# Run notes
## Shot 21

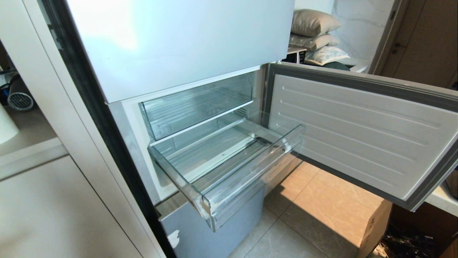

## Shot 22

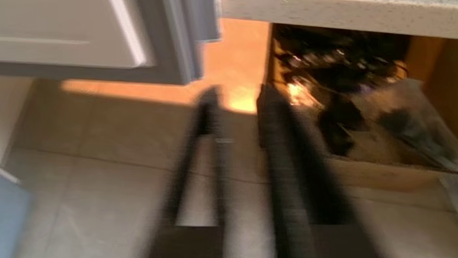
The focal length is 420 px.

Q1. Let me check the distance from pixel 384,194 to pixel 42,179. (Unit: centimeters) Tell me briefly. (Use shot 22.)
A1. 94.6 cm or so.

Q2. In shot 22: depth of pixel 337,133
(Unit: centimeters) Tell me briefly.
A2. I'd say 111.3 cm.

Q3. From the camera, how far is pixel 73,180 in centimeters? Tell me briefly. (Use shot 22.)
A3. That's 118.4 cm.

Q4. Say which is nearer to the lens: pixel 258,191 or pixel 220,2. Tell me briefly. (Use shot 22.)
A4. pixel 220,2

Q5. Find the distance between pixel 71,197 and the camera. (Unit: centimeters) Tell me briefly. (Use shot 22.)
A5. 116.5 cm, roughly.

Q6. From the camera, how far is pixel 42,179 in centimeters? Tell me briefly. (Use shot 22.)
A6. Depth: 118.7 cm.

